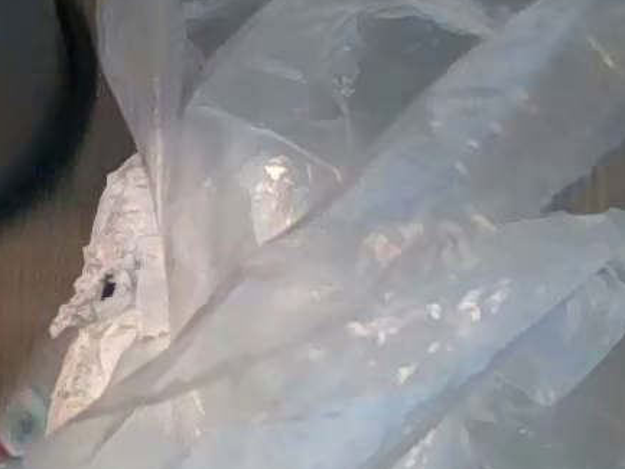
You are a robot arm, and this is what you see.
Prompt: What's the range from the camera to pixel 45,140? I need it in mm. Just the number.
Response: 600

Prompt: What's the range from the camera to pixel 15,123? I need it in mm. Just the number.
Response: 517

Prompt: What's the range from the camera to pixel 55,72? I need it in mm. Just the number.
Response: 560

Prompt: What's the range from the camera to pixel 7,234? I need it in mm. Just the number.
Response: 611

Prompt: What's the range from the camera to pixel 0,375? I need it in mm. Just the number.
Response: 596

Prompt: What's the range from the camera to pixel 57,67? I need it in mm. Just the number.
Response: 555

